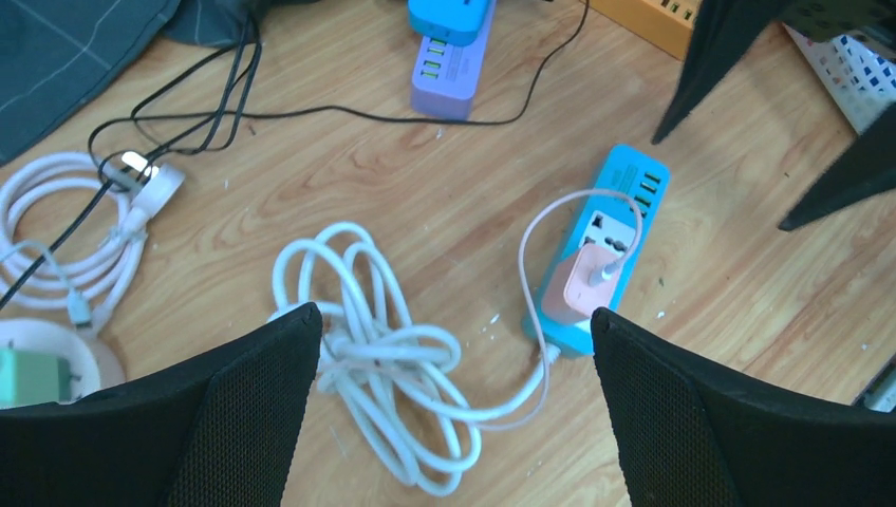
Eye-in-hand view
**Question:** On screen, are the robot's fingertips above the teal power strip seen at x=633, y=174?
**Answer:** No.

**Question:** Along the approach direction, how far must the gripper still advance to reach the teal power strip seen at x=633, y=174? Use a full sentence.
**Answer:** Depth-wise, along the approach, the teal power strip seen at x=633, y=174 lies in front of the fingers by 18.4cm.

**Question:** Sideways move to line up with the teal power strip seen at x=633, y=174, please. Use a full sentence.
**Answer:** Centering the tool tip on the teal power strip seen at x=633, y=174 calls for a sideways translation of 12.8cm right.

